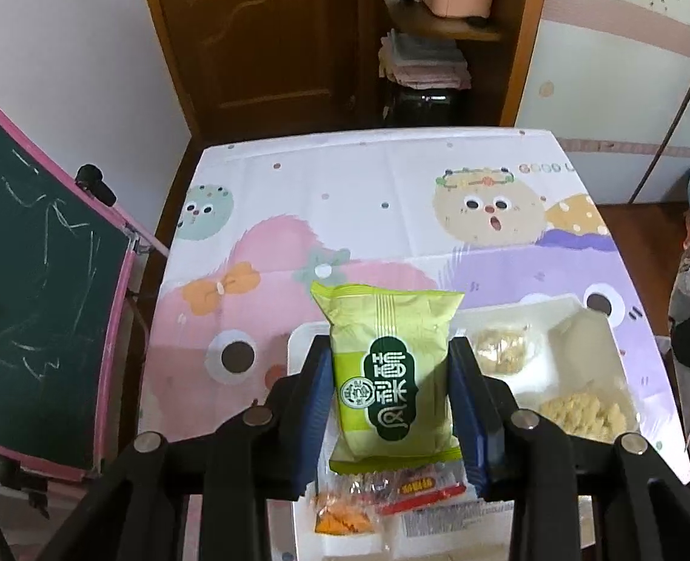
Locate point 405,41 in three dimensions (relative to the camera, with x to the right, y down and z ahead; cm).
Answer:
(20.1, -86.4, 114.0)

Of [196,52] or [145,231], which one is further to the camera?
[196,52]

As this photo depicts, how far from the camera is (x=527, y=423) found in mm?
71

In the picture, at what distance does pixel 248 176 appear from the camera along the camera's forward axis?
22.42 inches

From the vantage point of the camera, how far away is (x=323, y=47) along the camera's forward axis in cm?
131.6

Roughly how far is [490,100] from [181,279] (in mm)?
979

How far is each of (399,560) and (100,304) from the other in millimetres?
622

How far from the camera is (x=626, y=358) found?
1.166 ft

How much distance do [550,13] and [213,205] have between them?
0.901m

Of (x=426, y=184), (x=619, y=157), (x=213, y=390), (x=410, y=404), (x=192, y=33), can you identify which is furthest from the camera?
(x=192, y=33)

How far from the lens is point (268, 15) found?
3.852ft

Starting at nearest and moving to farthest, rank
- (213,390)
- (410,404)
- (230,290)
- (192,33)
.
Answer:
(410,404) < (213,390) < (230,290) < (192,33)

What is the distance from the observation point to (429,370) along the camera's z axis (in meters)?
0.109

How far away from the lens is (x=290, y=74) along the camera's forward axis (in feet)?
4.662

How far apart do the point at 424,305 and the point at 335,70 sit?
5.185ft

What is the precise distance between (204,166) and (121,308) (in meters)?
0.315

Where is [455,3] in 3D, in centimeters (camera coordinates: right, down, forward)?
(28.2, -75.1, 77.4)

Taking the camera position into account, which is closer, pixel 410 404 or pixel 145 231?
pixel 410 404

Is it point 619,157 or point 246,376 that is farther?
point 619,157

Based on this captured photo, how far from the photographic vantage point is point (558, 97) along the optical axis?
0.874 m

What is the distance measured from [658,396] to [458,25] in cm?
97.5

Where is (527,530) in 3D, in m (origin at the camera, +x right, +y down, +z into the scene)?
(0.029, 0.043, 0.046)

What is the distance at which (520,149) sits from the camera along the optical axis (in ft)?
1.843
